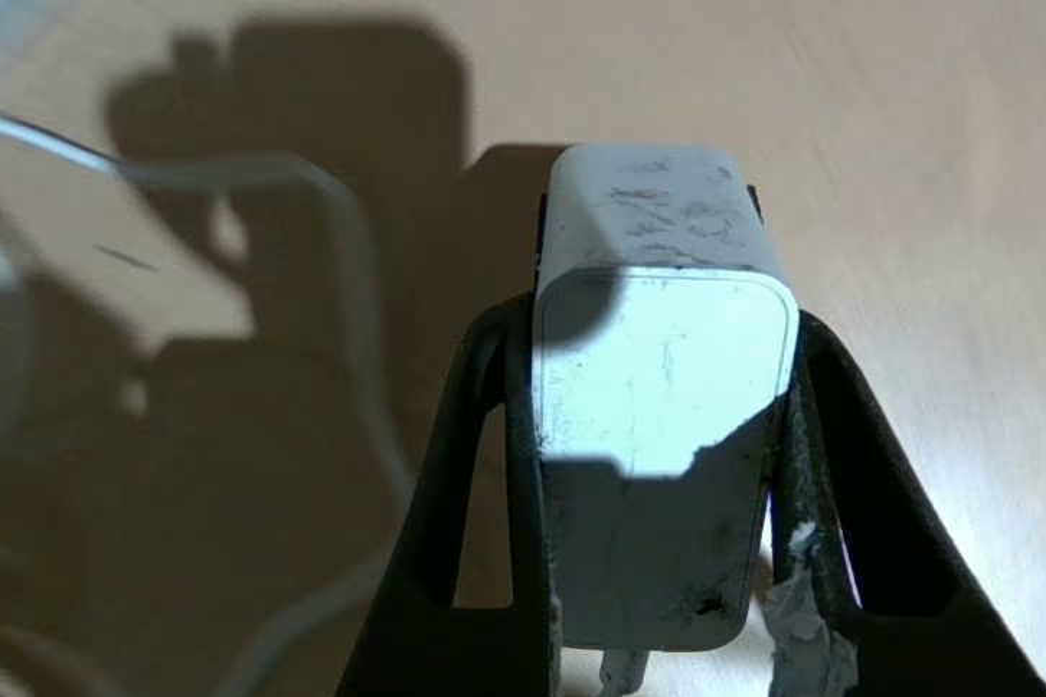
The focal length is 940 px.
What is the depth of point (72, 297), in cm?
21.1
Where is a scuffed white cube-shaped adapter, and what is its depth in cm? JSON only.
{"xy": [663, 301], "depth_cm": 10.3}
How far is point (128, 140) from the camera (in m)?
0.213
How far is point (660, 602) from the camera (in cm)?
12.1
